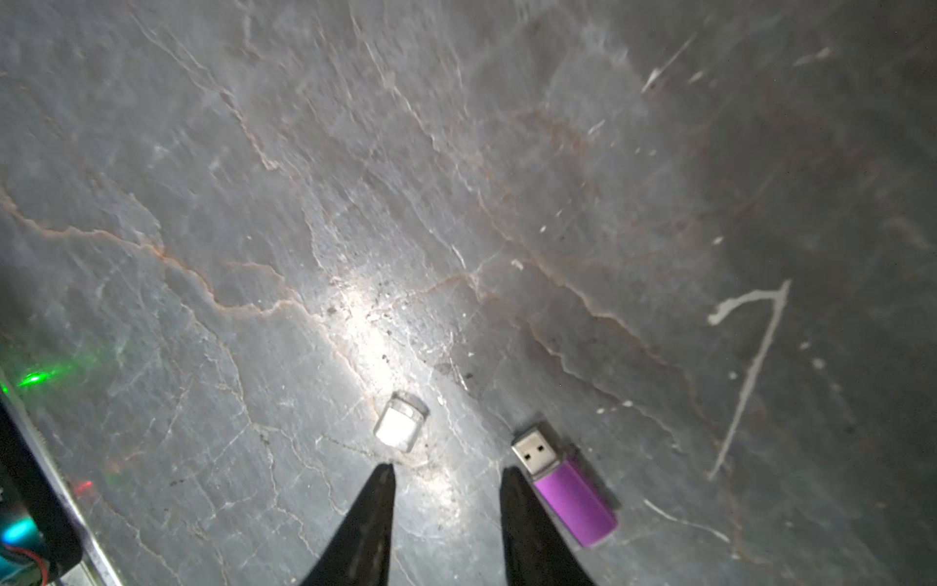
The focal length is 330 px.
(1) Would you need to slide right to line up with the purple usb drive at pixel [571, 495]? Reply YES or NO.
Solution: YES
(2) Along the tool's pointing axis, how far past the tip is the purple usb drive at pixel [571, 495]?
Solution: 16 millimeters
